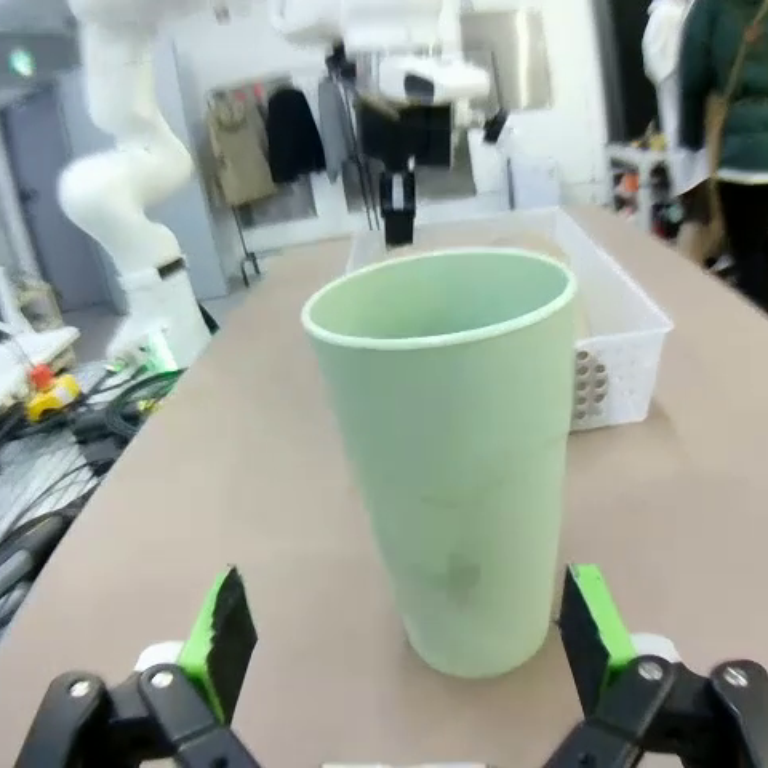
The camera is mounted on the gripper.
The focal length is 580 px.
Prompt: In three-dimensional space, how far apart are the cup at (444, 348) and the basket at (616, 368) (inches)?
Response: approximately 9.1 inches

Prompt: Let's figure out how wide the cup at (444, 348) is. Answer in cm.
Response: approximately 7.0 centimeters

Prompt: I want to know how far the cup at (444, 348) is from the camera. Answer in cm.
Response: approximately 14.0 centimeters

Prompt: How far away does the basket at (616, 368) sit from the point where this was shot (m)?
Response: approximately 0.338 meters

